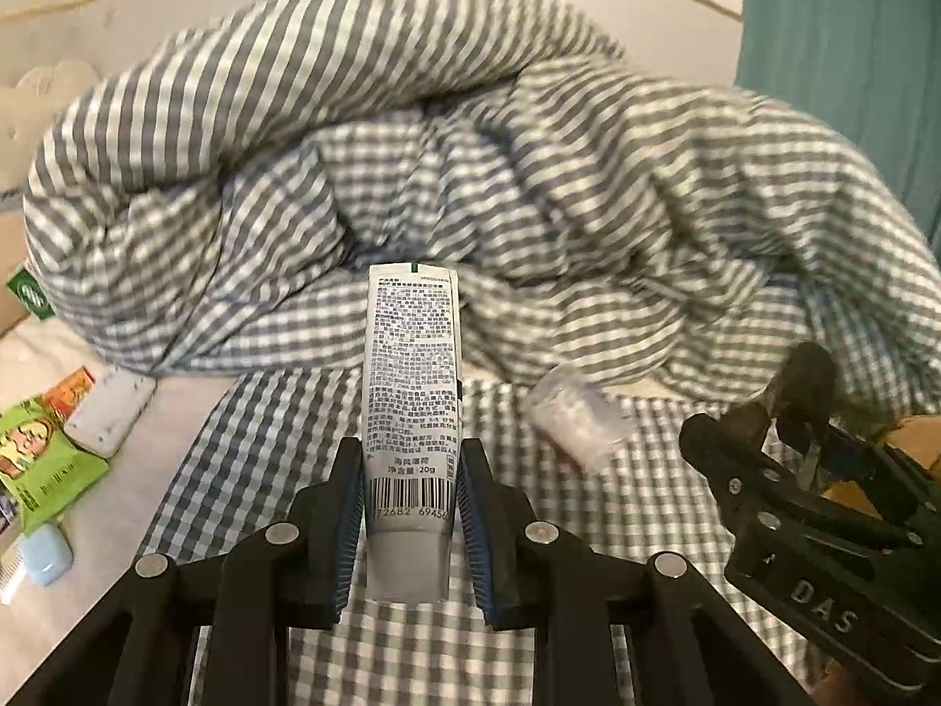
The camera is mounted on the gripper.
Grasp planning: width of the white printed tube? approx. 1.1 in
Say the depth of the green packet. approx. 10.7 in
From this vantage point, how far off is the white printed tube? approx. 5.3 in
